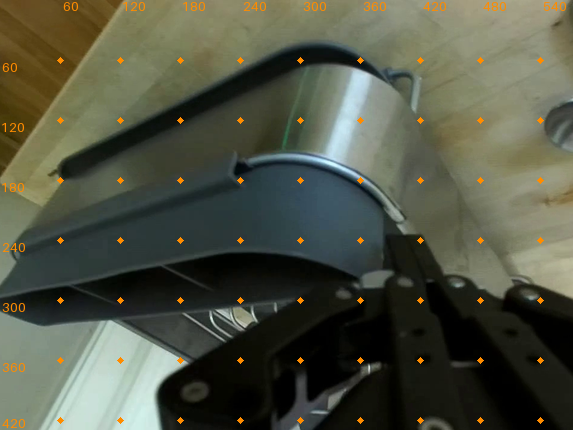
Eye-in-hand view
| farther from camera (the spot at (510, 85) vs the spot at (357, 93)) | The spot at (510, 85) |
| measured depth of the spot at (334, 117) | 18.6 cm |
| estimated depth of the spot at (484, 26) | 23.2 cm |
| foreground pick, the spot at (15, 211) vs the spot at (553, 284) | The spot at (553, 284) |
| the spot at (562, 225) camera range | 33.3 cm |
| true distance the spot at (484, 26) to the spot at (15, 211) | 287.3 cm |
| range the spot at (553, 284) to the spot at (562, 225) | 8.9 cm |
